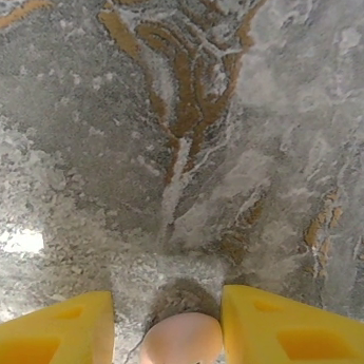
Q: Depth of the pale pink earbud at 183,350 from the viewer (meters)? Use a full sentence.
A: From the viewpoint of this photo, the pale pink earbud at 183,350 is 0.089m away.
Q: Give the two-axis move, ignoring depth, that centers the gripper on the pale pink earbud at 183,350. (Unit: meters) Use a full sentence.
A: The sideways and vertical offset from the gripper's axis to the pale pink earbud at 183,350 is 0.003m right and 0.005m down.
